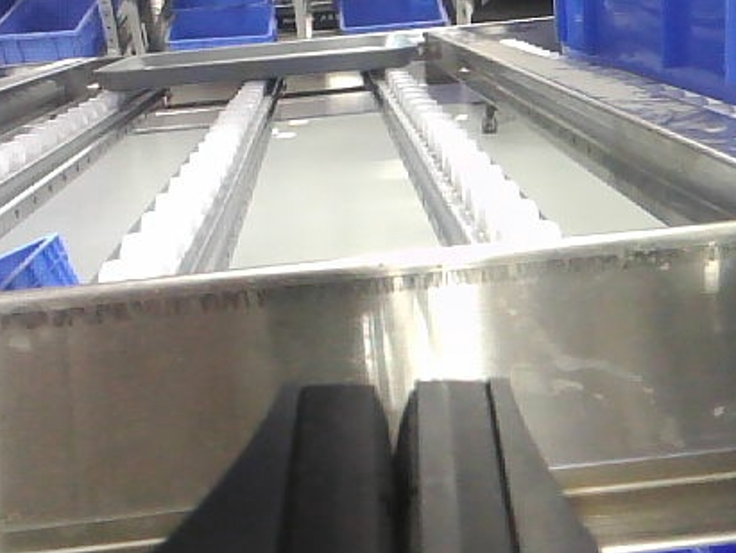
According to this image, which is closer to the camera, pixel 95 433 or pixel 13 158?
pixel 95 433

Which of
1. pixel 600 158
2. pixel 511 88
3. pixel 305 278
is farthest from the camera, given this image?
pixel 511 88

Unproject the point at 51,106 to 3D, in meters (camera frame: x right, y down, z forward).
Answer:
(-0.340, -0.184, 0.950)

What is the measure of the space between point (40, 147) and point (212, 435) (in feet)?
1.607

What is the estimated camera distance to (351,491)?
92 millimetres

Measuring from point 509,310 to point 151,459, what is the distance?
103 millimetres

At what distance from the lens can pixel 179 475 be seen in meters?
0.240

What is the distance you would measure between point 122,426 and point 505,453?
0.530ft

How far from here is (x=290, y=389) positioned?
0.368 ft

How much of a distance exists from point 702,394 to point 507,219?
149mm

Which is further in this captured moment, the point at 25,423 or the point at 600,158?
the point at 600,158

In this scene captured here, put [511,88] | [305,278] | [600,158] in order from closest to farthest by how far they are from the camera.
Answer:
[305,278]
[600,158]
[511,88]

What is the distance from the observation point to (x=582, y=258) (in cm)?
23.7

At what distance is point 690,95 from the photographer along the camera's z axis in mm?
545

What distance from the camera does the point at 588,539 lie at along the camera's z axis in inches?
3.26

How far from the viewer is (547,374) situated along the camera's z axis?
0.240 m

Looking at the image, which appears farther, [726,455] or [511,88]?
[511,88]

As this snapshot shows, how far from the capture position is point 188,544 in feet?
0.271

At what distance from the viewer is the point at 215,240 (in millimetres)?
449

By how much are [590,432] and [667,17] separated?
1.453ft

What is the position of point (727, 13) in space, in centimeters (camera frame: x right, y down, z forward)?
(20.9, -15.3, 50.0)

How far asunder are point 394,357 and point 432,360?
1.0cm

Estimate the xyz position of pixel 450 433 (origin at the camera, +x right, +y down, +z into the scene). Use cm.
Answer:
(0.9, 1.8, 10.0)
